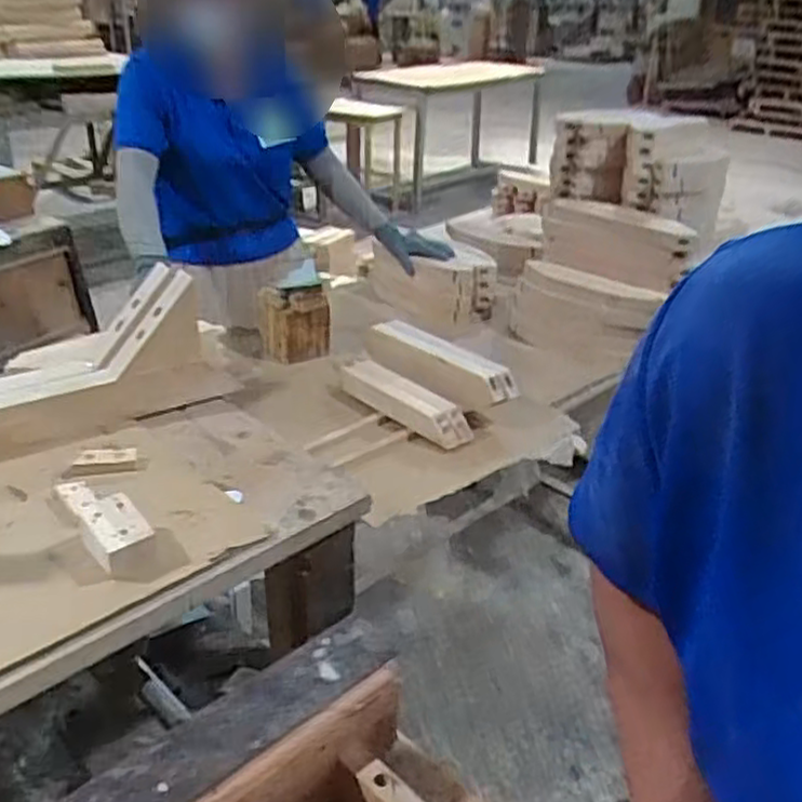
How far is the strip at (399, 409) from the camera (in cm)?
139.0
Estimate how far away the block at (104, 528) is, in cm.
60.0
